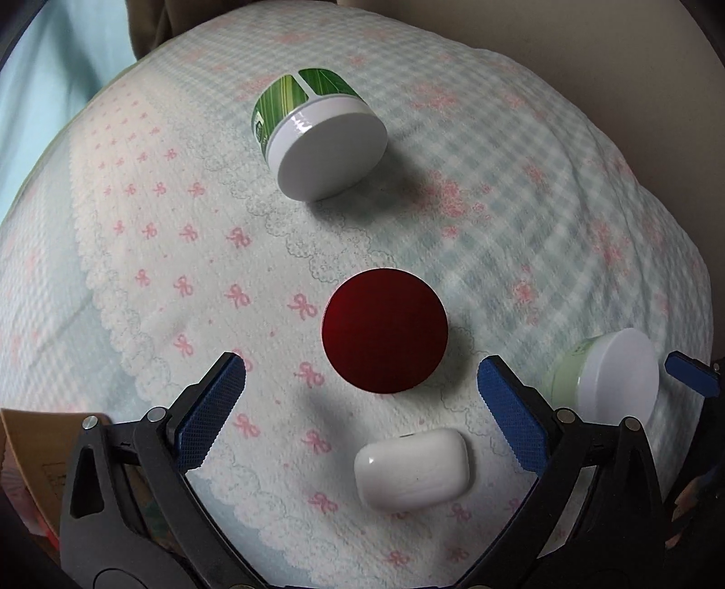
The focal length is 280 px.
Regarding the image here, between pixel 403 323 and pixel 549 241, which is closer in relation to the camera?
pixel 403 323

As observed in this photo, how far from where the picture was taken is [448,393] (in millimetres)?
137

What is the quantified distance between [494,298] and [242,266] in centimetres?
15.1

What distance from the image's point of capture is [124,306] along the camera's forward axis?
0.144 metres

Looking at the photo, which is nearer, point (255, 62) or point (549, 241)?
point (549, 241)

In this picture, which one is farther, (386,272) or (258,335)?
(258,335)

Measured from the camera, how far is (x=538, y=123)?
0.646ft

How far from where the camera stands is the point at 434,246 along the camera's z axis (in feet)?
0.533

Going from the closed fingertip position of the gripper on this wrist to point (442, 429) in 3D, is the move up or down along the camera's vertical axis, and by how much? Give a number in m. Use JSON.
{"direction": "down", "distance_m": 0.044}

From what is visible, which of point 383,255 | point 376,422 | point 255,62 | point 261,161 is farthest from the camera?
point 255,62

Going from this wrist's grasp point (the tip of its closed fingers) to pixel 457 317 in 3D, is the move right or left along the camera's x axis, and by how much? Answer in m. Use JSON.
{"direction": "right", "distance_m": 0.054}

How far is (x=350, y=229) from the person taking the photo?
165 mm

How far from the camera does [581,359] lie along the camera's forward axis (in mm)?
119

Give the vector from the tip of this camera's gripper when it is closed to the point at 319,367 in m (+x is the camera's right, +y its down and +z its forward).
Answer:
(-0.022, 0.013, 0.012)

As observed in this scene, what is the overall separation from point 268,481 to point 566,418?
148 mm

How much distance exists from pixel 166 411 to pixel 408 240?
14.9 cm

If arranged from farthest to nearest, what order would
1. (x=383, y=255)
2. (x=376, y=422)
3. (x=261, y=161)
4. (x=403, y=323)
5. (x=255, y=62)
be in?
(x=255, y=62), (x=261, y=161), (x=383, y=255), (x=376, y=422), (x=403, y=323)

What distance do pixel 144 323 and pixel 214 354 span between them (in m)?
0.061

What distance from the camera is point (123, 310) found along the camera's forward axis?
0.470ft

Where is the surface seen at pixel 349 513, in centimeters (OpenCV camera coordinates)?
(-0.7, 13.1, 11.3)

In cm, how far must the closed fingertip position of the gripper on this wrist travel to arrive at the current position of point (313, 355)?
3.0

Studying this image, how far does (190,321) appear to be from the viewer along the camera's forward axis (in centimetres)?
14.6

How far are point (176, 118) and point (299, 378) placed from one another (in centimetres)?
27.0

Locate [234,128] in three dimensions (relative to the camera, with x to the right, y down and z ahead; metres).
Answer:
(-0.107, -0.125, 0.192)

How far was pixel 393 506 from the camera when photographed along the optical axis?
0.103m

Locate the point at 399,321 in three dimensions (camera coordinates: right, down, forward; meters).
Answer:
(0.015, 0.018, 0.112)

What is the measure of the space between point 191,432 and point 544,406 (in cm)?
11.2
